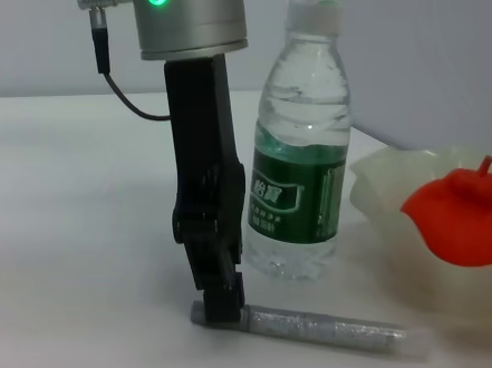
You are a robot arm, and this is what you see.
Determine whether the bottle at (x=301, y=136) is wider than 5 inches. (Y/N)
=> N.
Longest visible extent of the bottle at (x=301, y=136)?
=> 17.4 centimetres.
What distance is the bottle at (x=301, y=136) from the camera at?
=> 40.6 centimetres.
